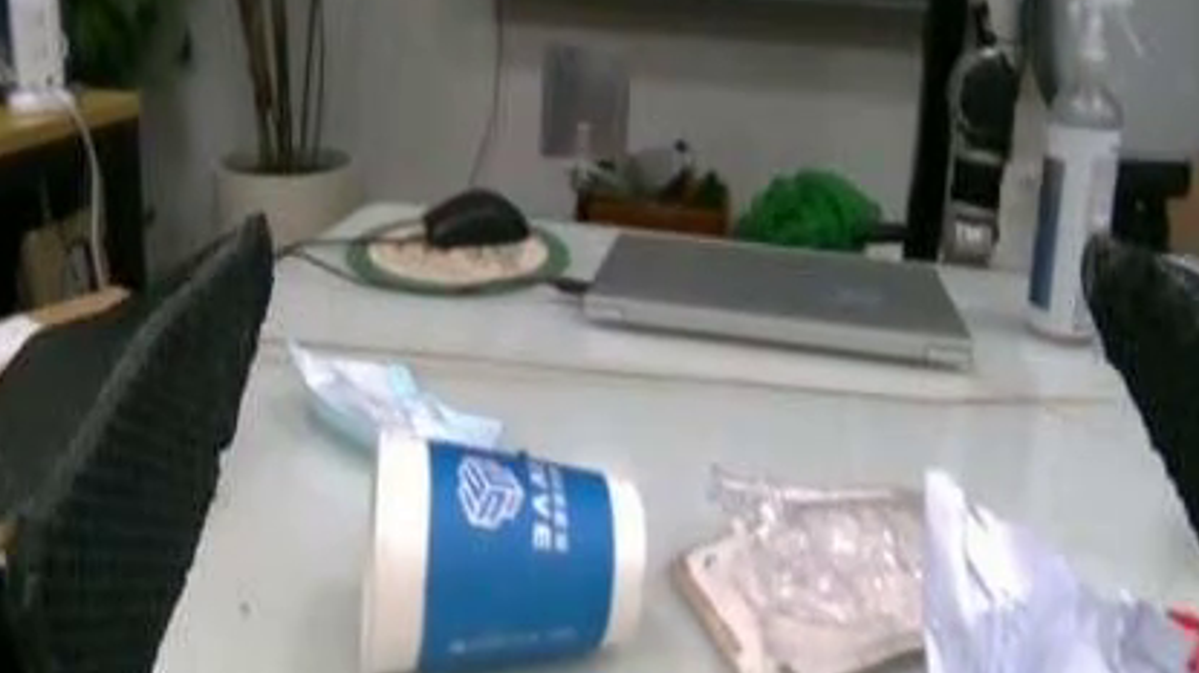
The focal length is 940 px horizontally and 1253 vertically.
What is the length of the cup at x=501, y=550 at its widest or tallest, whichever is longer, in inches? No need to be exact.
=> 5 inches
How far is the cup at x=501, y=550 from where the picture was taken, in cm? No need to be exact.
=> 40 centimetres
